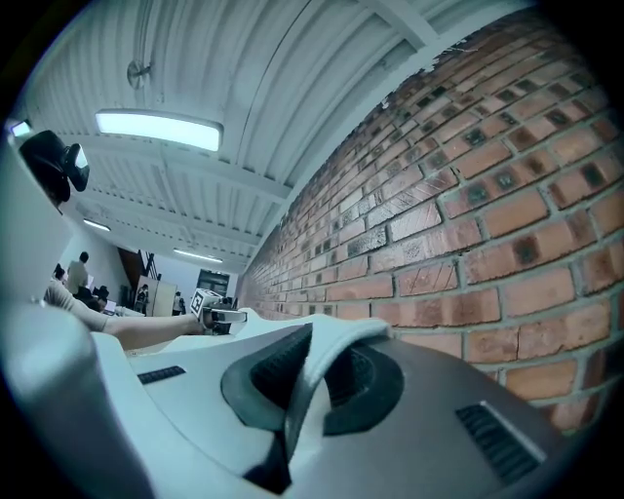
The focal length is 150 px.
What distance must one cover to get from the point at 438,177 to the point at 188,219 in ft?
10.599

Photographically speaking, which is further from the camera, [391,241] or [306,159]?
[306,159]

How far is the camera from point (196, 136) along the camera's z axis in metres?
0.611

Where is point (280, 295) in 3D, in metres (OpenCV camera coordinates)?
(-0.213, 0.275, 0.877)

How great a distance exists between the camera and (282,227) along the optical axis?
1237 millimetres

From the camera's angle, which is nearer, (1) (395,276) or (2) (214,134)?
(1) (395,276)

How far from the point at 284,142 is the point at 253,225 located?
1639 mm

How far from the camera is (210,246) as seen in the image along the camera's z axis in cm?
331.8

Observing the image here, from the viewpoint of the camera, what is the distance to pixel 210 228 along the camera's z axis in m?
2.354

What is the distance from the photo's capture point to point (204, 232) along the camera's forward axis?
2327 mm

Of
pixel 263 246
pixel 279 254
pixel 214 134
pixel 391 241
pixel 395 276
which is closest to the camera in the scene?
pixel 395 276

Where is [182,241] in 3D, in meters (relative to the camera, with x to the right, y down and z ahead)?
(-3.432, -0.273, 3.058)

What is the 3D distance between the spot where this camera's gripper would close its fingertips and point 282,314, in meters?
0.744

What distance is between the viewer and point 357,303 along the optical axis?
35.5cm

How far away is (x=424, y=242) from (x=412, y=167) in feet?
0.645

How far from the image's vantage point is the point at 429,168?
0.824ft

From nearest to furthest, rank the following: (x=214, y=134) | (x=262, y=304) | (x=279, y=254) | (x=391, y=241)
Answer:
(x=391, y=241)
(x=214, y=134)
(x=279, y=254)
(x=262, y=304)

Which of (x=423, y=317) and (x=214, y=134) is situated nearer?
(x=423, y=317)

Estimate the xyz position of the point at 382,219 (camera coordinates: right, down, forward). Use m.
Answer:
(0.172, -0.081, 0.347)

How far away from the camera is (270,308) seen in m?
0.989

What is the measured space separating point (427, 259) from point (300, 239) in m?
0.640

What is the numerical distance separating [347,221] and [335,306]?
0.895 feet

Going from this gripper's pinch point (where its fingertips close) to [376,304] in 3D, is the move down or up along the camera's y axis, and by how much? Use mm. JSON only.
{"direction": "down", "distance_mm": 67}

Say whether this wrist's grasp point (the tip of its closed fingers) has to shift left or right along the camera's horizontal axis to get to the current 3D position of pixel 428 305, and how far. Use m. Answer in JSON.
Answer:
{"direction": "right", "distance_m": 0.206}

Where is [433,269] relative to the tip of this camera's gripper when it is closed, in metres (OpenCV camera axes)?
(0.219, -0.021, 0.113)

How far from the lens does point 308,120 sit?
90.2 centimetres

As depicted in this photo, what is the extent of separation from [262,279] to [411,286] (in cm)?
142.5
